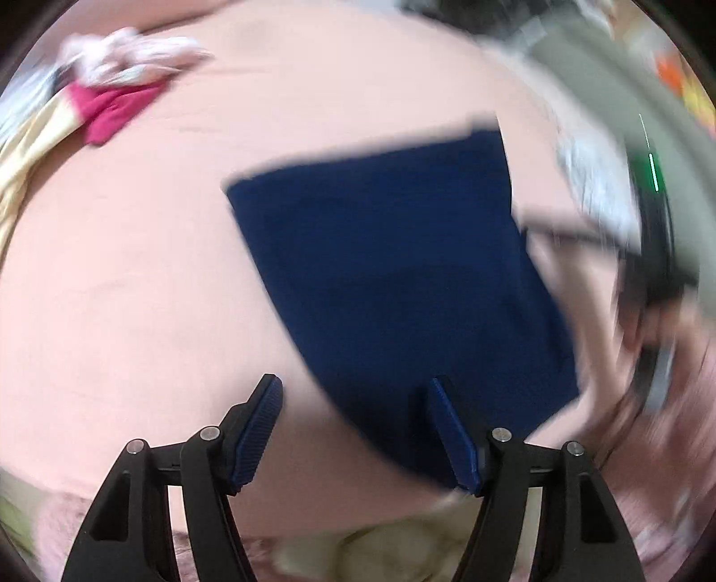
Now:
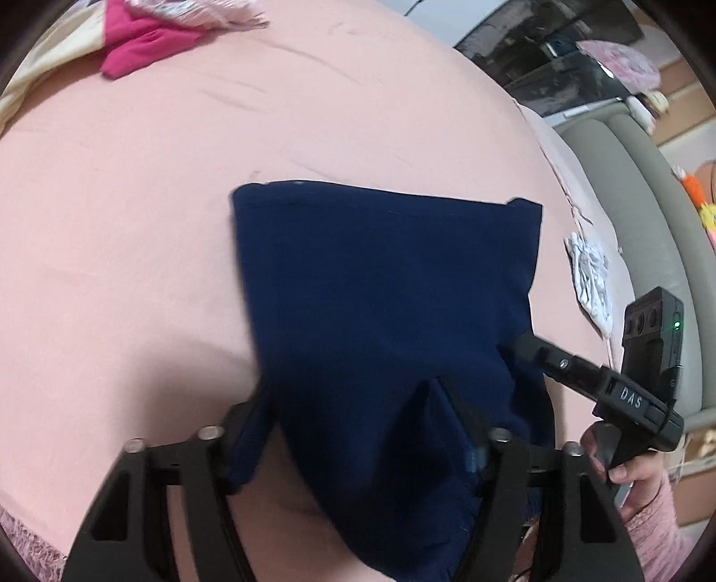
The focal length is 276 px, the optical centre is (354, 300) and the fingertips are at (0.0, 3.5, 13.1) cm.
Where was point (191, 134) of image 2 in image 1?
[178, 161]
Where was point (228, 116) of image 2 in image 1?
[203, 139]
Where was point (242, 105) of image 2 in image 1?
[212, 127]
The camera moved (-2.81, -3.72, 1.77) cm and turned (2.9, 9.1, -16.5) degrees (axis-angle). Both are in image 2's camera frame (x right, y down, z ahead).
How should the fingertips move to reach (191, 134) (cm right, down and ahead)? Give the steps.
In image 1: (178, 161)
Lens distortion: too large to triangulate
Depth ≈ 11.2 cm
Right of the camera ≈ -9.0 cm
Down from the camera ≈ -9.2 cm
Offset = (right, down, depth) - fingertips = (-9.0, -9.2, 11.2) - (0.0, 3.5, 13.1) = (-9.0, -12.7, -1.9) cm
Between the fingers? no
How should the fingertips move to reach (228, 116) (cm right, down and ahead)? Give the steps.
In image 1: (203, 139)
Lens distortion: too large to triangulate
Depth ≈ 12.6 cm
Right of the camera ≈ -7.7 cm
Down from the camera ≈ -11.1 cm
Offset = (right, down, depth) - fingertips = (-7.7, -11.1, 12.6) - (0.0, 3.5, 13.1) = (-7.7, -14.6, -0.5) cm
Between the fingers? no
